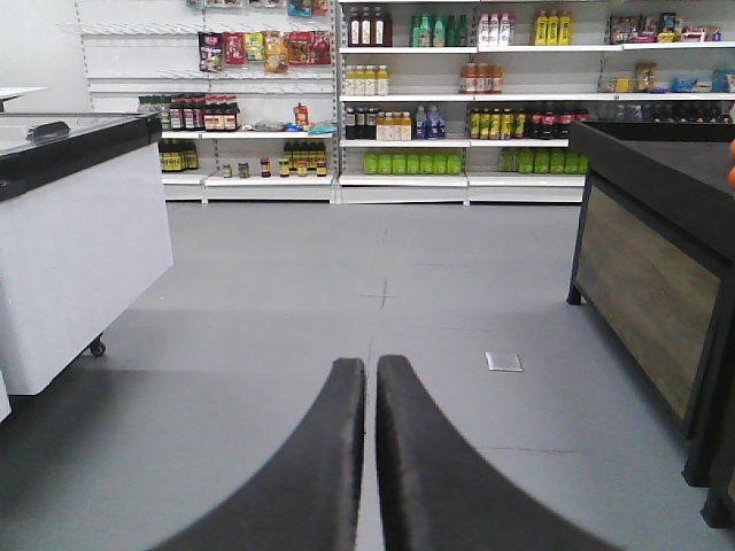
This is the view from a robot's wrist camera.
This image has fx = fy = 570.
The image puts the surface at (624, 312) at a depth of 1.8 m.
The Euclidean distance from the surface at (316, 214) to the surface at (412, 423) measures 3.6 m.
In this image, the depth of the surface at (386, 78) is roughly 3.7 m.
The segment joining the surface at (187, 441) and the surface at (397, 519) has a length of 1.6 m.
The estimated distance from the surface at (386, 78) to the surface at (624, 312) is 2.4 m.
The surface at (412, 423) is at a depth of 0.1 m.
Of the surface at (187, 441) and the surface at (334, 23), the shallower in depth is the surface at (187, 441).
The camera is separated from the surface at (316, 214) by 3.7 m.
